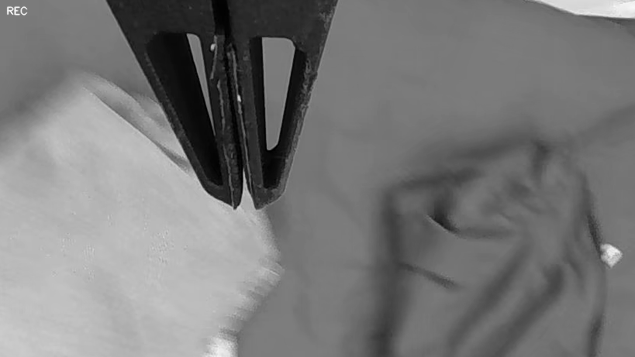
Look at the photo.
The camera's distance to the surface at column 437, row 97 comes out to 476 mm.
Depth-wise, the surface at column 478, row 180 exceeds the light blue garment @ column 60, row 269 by 137 mm.
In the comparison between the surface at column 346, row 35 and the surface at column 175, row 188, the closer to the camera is the surface at column 175, row 188.
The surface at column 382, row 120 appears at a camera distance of 463 mm.
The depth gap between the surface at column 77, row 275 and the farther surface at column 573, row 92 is 182 mm.
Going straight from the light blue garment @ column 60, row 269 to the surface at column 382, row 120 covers 294 mm.
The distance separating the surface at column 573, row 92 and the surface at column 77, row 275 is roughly 487 mm.
